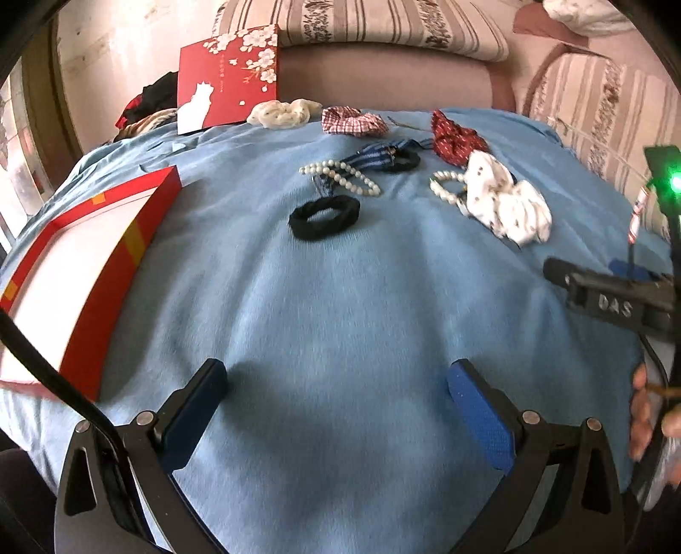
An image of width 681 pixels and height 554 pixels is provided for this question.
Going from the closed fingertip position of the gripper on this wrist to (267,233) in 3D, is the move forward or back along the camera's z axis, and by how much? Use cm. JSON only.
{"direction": "forward", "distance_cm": 4.8}

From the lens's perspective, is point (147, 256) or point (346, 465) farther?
point (147, 256)

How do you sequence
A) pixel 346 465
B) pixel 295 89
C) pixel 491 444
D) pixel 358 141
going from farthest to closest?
pixel 295 89 > pixel 358 141 > pixel 346 465 > pixel 491 444

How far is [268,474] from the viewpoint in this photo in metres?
0.079

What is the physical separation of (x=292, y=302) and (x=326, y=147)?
210mm

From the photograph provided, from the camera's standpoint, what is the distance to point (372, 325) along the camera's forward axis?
125 millimetres

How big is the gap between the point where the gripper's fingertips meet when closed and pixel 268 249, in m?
0.083

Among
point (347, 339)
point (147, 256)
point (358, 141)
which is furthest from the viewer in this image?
point (358, 141)

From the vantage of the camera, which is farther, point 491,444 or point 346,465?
point 346,465

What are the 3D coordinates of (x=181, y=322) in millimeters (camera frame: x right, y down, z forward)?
(-88, 21, 126)

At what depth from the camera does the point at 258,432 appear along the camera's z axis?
0.091 m

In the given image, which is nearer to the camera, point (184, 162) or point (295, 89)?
point (184, 162)

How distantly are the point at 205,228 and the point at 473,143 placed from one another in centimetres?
31.1

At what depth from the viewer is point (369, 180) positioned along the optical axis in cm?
22.7

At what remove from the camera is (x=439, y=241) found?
6.67 inches

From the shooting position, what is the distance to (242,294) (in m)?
0.140

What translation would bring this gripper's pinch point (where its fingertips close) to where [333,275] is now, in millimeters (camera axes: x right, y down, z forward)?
(-3, -41, 19)

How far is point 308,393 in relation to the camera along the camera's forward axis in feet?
0.337

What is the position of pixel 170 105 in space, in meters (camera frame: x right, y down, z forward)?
(-0.475, -0.506, 0.487)

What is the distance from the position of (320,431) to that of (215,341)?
0.067 meters

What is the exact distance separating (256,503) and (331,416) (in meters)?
0.049

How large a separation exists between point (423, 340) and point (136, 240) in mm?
211

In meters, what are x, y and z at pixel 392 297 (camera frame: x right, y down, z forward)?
(0.028, 0.006, 0.137)

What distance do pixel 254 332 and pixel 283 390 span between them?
34 mm

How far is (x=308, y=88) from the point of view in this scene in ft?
1.552

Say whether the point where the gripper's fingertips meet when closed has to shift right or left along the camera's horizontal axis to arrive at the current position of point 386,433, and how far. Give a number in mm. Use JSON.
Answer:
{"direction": "right", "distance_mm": 19}

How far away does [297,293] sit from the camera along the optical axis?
14.0 cm
